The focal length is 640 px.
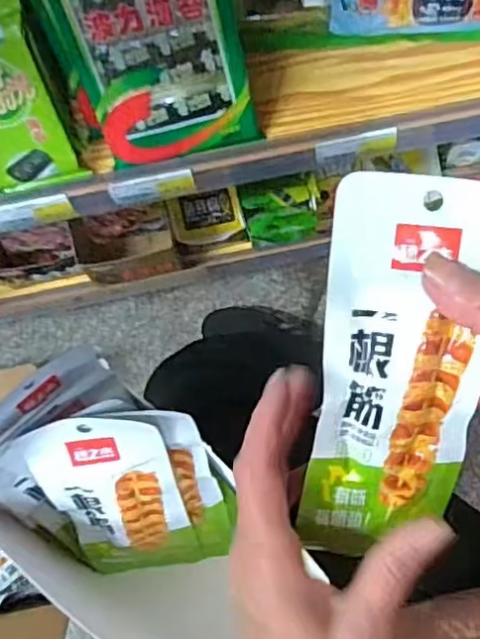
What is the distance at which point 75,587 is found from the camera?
1.461ft

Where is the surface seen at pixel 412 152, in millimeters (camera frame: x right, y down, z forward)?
(229, -217, 841)

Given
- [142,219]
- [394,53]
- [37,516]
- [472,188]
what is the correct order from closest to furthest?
[472,188] → [37,516] → [394,53] → [142,219]

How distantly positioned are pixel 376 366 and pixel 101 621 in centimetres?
32.1

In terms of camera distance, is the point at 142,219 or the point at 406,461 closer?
the point at 406,461

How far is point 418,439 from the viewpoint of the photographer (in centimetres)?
26.7

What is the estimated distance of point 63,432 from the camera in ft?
1.131

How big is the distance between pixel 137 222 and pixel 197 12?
0.365 metres

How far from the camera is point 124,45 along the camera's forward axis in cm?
56.0

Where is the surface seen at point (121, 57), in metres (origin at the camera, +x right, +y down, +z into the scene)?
(-0.094, -0.212, 0.564)

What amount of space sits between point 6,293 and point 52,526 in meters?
0.546

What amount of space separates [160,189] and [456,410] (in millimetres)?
427

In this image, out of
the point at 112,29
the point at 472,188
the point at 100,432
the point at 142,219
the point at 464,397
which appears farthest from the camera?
the point at 142,219

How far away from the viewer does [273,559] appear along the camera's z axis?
250mm

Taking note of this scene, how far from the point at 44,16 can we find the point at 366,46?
29.0cm

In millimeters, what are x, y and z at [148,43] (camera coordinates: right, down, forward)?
(-71, -223, 560)

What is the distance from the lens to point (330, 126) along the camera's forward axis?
2.032ft

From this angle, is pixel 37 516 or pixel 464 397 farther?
pixel 37 516

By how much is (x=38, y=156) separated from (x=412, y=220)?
0.448 m

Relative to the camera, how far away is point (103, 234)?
0.871 m

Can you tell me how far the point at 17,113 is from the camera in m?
0.584

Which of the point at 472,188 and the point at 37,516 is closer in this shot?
the point at 472,188

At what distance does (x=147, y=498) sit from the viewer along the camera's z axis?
385 millimetres
